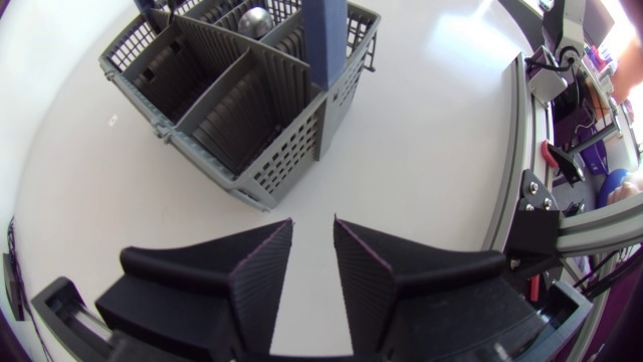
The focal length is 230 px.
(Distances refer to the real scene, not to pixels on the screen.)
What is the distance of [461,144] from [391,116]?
0.314 ft

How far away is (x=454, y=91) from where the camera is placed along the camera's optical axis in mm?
253

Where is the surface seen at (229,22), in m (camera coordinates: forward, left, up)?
(0.150, 0.067, 0.114)

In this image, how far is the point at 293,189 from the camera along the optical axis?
0.21 m

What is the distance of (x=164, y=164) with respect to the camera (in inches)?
8.71

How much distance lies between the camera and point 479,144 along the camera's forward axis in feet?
0.76

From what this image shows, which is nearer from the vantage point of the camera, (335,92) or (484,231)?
(335,92)

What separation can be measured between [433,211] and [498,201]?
101mm

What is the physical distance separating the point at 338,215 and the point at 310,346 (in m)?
0.14

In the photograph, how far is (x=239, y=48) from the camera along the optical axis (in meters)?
0.14

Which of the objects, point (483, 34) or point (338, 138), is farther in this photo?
point (483, 34)

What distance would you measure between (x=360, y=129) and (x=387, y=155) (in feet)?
0.13

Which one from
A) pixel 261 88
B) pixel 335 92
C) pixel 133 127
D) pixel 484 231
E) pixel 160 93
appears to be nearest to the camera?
pixel 335 92

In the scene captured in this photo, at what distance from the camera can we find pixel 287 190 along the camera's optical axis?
198mm

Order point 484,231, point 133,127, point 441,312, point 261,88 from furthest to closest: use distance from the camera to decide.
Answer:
point 133,127 → point 484,231 → point 261,88 → point 441,312

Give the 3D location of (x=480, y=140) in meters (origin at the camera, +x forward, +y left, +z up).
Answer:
(0.232, -0.215, 0.030)

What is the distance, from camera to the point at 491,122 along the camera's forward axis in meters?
0.24

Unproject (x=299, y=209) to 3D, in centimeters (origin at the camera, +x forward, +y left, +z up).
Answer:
(20.8, 1.1, -4.2)

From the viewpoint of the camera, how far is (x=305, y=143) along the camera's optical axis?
0.15 meters

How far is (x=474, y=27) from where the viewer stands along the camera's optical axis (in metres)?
0.31

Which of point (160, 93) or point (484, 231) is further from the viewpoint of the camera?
point (484, 231)

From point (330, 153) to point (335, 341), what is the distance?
188mm

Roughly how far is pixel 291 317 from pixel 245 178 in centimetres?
15.7
